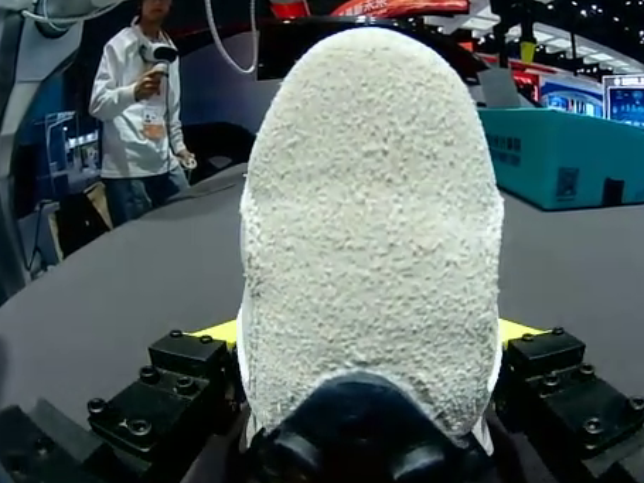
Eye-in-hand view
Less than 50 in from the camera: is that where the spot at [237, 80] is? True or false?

false

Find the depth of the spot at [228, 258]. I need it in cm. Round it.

27

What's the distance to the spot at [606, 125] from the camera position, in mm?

259

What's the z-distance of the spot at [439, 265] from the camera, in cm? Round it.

6

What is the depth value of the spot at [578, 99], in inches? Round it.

179

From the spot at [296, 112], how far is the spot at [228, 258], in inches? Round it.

9

